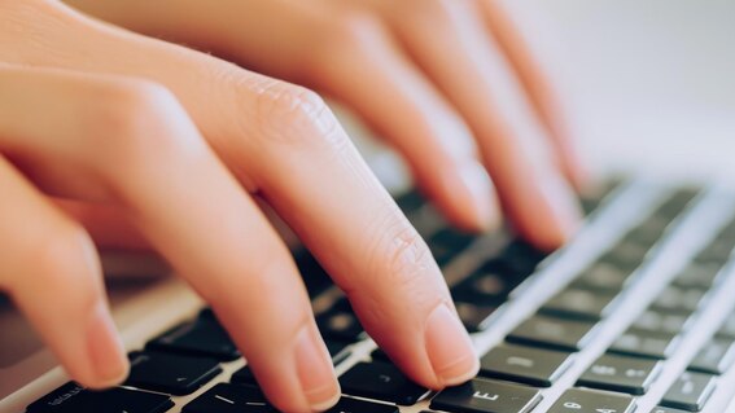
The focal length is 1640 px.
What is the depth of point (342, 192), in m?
0.241
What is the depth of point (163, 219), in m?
0.229
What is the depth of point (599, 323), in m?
0.267
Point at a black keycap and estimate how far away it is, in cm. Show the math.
Location: (101, 407)
Endpoints: (29, 405), (170, 408)
Size in pixels = sqrt((170 - 29)**2 + (408 - 405)**2) = 141 px
Real size ~ 2.0 cm
Distance = focal length * real size / size in pixels = 1640 * 2.0 / 141 = 23.3 cm
